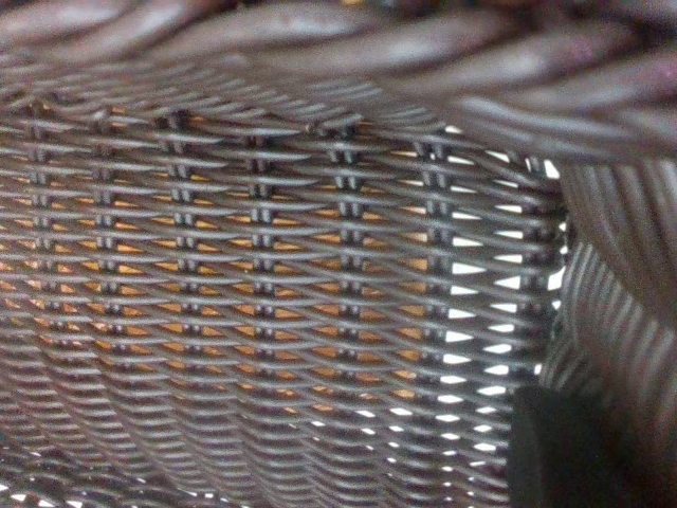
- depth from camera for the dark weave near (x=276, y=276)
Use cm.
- 19.8 cm
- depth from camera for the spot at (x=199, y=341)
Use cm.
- 21.2 cm
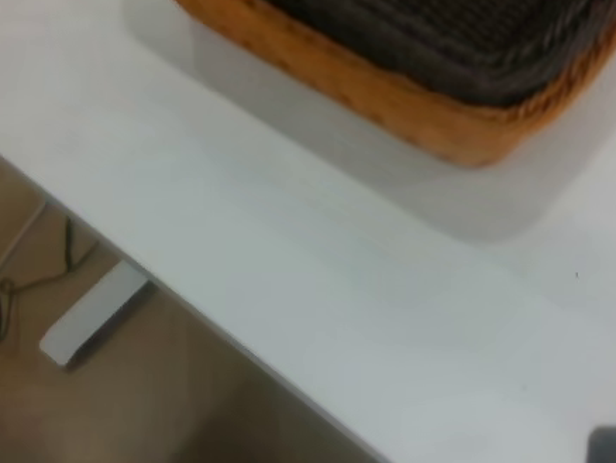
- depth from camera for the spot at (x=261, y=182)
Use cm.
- 49.3 cm
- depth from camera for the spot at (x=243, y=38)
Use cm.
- 51.3 cm
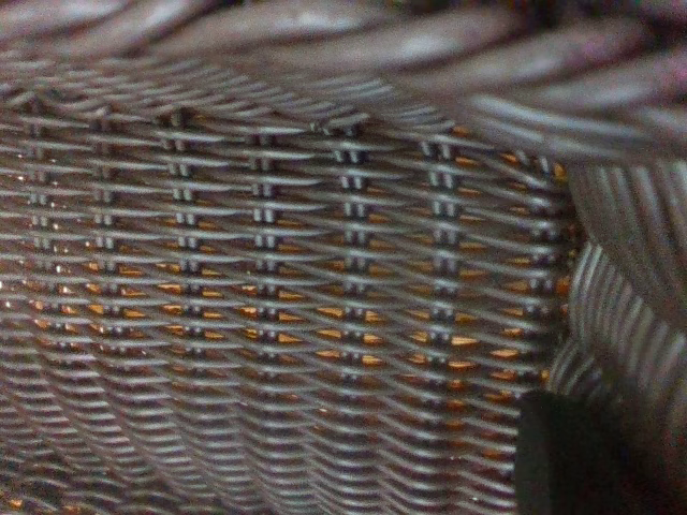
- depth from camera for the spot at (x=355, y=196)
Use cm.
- 18.4 cm
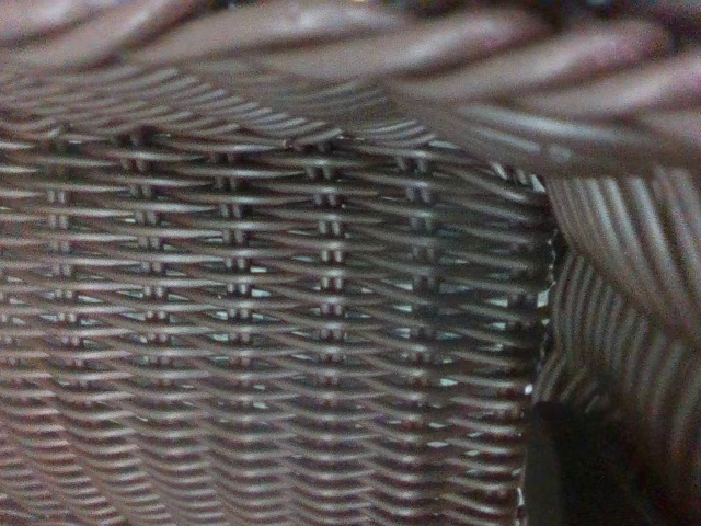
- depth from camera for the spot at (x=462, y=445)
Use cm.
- 21.9 cm
